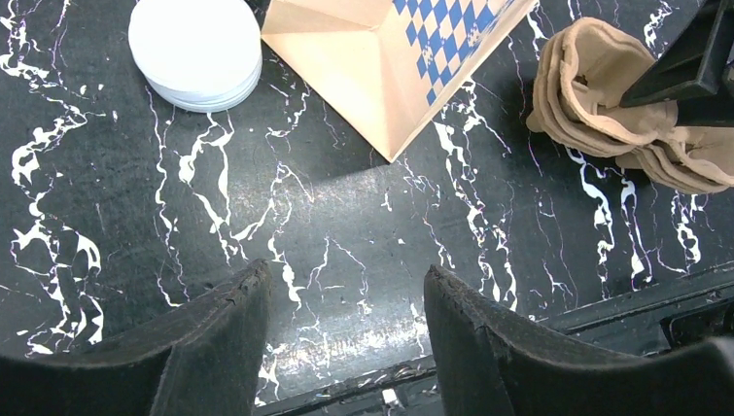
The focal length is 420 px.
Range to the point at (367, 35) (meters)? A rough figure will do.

I'd estimate 0.31 m.

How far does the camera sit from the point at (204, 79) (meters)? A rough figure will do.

0.29 m.

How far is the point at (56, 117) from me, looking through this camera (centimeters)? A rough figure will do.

Its depth is about 29 cm.

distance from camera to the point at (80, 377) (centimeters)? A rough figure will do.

Depth: 4 cm.

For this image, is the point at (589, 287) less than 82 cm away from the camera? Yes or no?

yes

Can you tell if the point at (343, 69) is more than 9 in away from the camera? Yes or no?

yes

